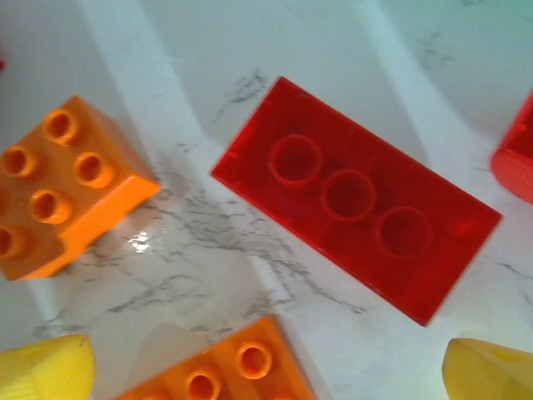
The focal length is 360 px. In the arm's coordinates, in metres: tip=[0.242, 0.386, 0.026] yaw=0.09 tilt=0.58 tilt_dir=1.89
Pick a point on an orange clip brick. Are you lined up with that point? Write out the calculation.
Orange clip brick: at (60, 189)
Going straight down, the gripper lands at: (270, 356)
Offset right in the picture ≈ -0.057 m
Offset up in the picture ≈ 0.044 m
Picture right, in the arm's axes = (cos(yaw), sin(yaw)) = (cos(0.09), sin(0.09)) = (0.996, 0.090)
Picture up, in the arm's axes = (-sin(yaw), cos(yaw)) = (-0.090, 0.996)
Move = offset right × picture right + offset up × picture up = -0.057 × (0.996, 0.090) + 0.044 × (-0.090, 0.996) = (-0.061, 0.039) m
Goal = tip + move = (0.242, 0.386) + (-0.061, 0.039) = (0.181, 0.425) m
Distance to move = √((-0.061)² + 0.039²) = 0.072 m
Lined up (within 0.02 m)? 0.072 ≥ 0.02, so no
